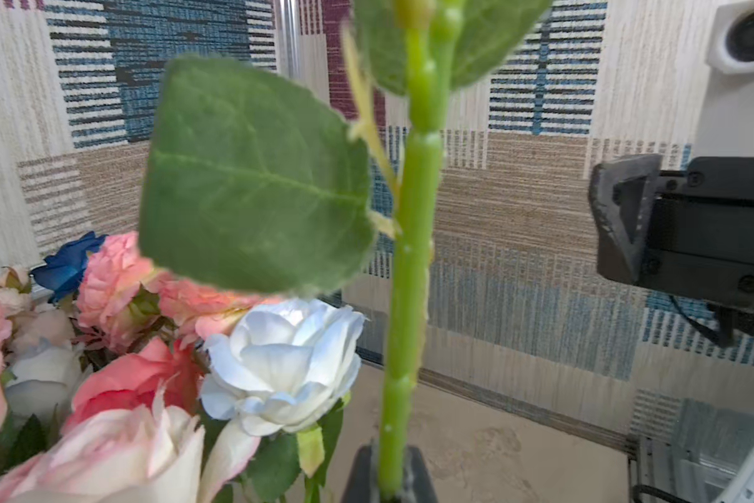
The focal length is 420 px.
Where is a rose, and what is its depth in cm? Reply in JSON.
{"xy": [287, 361], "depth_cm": 17.8}
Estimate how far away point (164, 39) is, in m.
0.63
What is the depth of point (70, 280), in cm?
36.4
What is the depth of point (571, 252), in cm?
72.0
